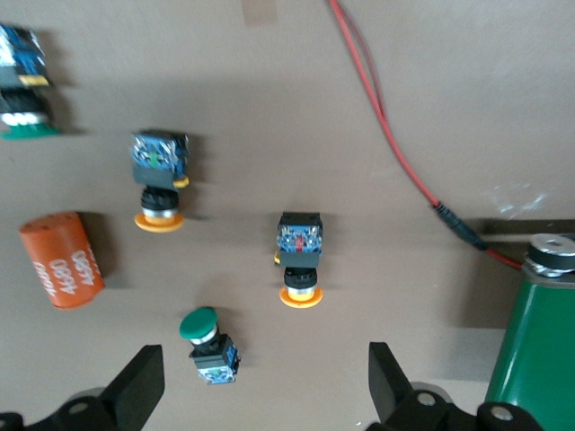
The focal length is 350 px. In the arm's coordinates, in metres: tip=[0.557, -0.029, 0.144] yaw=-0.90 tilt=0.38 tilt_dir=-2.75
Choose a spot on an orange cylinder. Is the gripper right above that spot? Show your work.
Orange cylinder: pixel (55, 238)
Going straight down, the gripper lands at: (293, 228)
Offset right in the picture ≈ -0.203 m
Offset up in the picture ≈ -0.010 m
Picture right, in the arm's axes = (cos(yaw), sin(yaw)) = (cos(-0.90), sin(-0.90)) = (0.622, -0.783)
Picture up, in the arm's axes = (-sin(yaw), cos(yaw)) = (0.783, 0.622)
Move = offset right · picture right + offset up · picture up = -0.203 · (0.622, -0.783) + (-0.010) · (0.783, 0.622) = (-0.134, 0.153) m
Goal = tip + move = (0.557, -0.029) + (-0.134, 0.153) = (0.423, 0.124) m
Length of the move = √((-0.134)² + 0.153²) = 0.203 m
Lined up (within 0.02 m)? 0.203 ≥ 0.02, so no
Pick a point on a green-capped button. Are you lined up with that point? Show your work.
Green-capped button: pixel (200, 321)
Going straight down, the gripper lands at: (293, 228)
Offset right in the picture ≈ -0.093 m
Offset up in the picture ≈ -0.106 m
Picture right, in the arm's axes = (cos(yaw), sin(yaw)) = (cos(-0.90), sin(-0.90)) = (0.622, -0.783)
Picture up, in the arm's axes = (-sin(yaw), cos(yaw)) = (0.783, 0.622)
Move = offset right · picture right + offset up · picture up = -0.093 · (0.622, -0.783) + (-0.106) · (0.783, 0.622) = (-0.141, 0.007) m
Goal = tip + move = (0.557, -0.029) + (-0.141, 0.007) = (0.416, -0.022) m
Length of the move = √((-0.141)² + 0.007²) = 0.141 m
Lined up (within 0.02 m)? 0.141 ≥ 0.02, so no
